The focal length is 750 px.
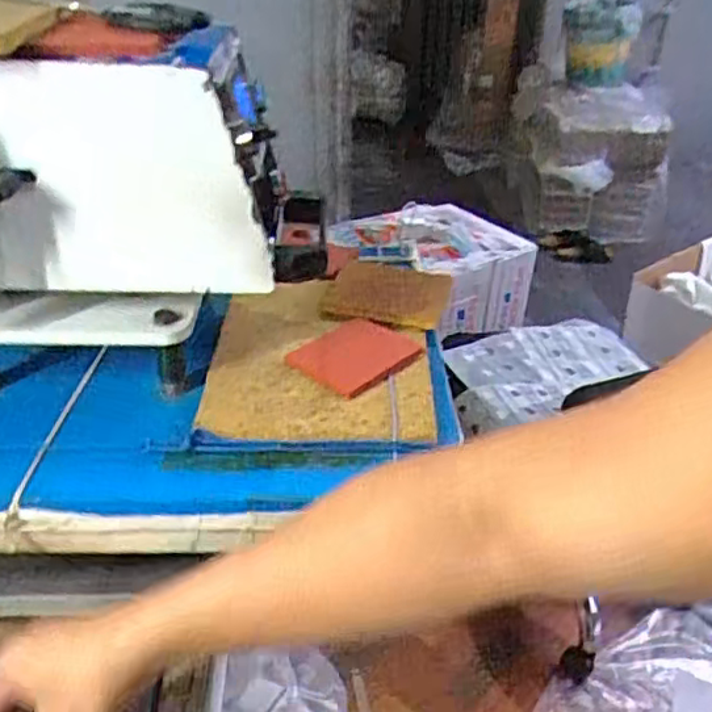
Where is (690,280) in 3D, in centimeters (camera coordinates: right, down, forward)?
(99.7, -22.5, 223.2)

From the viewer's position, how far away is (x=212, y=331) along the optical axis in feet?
2.106

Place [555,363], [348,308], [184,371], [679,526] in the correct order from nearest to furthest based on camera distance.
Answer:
[679,526] < [184,371] < [348,308] < [555,363]

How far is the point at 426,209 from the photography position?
1.873m

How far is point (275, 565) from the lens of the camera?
408mm

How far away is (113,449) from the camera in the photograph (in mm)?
542

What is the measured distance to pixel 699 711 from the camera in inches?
58.67

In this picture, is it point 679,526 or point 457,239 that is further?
point 457,239

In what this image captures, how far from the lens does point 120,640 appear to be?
42.5 centimetres

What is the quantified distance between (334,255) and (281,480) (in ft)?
1.043

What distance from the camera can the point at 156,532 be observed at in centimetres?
52.0

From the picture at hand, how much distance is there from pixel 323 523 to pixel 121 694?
0.156 meters

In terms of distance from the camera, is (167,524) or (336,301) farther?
(336,301)

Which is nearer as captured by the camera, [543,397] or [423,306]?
[423,306]

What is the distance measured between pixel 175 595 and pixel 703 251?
2314 mm

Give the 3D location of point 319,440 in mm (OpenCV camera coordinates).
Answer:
(-27, 62, 551)

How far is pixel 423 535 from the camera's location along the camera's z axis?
15.25 inches

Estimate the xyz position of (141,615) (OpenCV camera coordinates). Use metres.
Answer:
(-0.122, 0.147, 0.425)

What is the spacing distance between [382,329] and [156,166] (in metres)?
0.249

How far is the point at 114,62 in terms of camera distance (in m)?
0.474

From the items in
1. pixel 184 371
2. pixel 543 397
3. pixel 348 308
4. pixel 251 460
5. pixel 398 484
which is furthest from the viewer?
pixel 543 397

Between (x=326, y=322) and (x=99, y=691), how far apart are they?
1.192 feet

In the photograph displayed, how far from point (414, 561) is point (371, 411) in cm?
20.1
